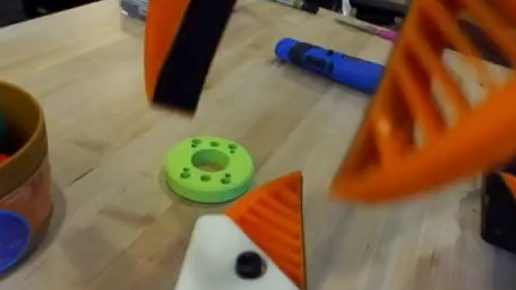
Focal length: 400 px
Quick check: width of the lime-green disc at <208, 161> (cm)? Format: JSON
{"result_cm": 8.4}
Range to the lime-green disc at <208, 161> (cm)? Format: JSON
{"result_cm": 42.6}
Tell me the distance from the viewpoint to the bucket. Answer in cm. Format: JSON
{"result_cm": 25.1}
